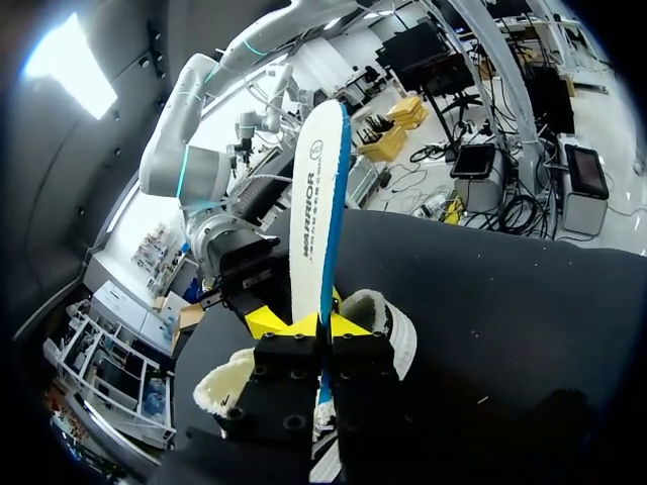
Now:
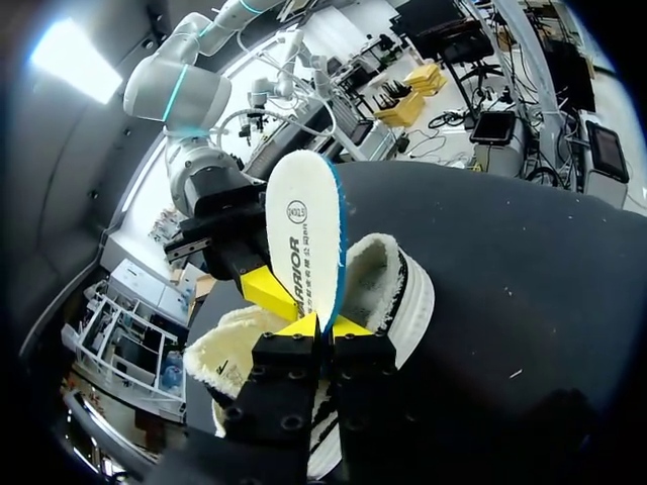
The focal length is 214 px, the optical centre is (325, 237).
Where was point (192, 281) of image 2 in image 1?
[175, 310]
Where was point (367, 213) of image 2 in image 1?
[351, 263]
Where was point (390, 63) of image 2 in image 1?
[374, 95]
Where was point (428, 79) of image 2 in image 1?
[410, 112]
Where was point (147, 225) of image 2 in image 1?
[130, 249]
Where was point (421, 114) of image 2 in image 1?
[403, 148]
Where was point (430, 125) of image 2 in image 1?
[411, 159]
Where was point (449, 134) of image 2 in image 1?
[430, 168]
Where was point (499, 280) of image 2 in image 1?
[467, 325]
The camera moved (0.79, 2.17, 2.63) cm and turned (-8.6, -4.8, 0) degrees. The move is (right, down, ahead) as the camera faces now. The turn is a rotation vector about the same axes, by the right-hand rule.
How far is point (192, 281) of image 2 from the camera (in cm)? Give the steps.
Same point in image 1: (175, 310)
Lens distortion: too large to triangulate
Depth ≈ 319.9 cm
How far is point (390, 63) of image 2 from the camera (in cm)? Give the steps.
Same point in image 1: (374, 95)
Lens distortion: too large to triangulate
Depth ≈ 401.7 cm
